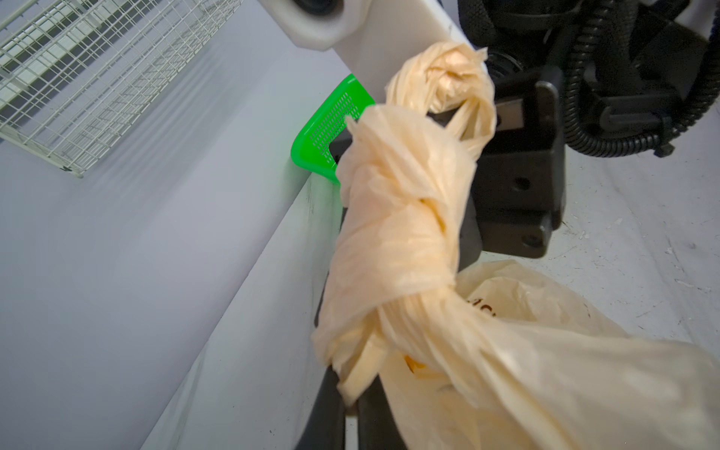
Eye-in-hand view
How far off is point [87, 294] from whoever took this picture, in millimetres?
357mm
how far away is point [90, 29] from the camera in this shot
Use millimetres.
295mm
For my depth test, please say which of point [165, 340] and point [56, 330] is the farther object.
point [165, 340]
From the camera, how far is point [66, 435], in millimetres?
370mm
